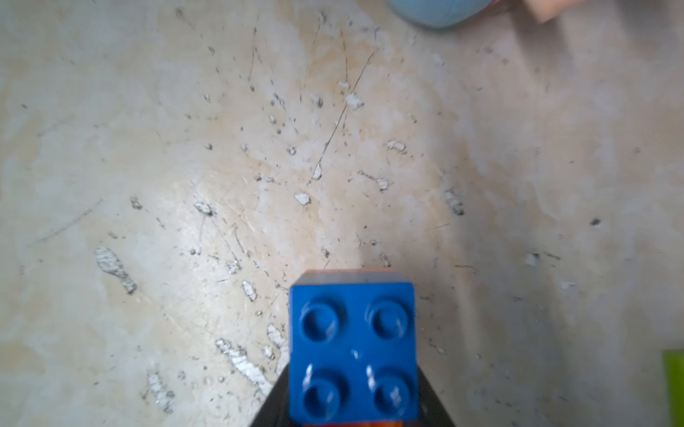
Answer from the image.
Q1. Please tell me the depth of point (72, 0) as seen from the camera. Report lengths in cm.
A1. 15.6 centimetres

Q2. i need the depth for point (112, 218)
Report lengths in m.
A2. 0.144 metres

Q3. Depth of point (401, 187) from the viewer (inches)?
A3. 6.2 inches

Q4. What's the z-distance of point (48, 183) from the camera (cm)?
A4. 14.4 centimetres

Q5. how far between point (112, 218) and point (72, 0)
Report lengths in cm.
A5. 11.5 centimetres

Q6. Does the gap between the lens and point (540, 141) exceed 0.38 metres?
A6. No

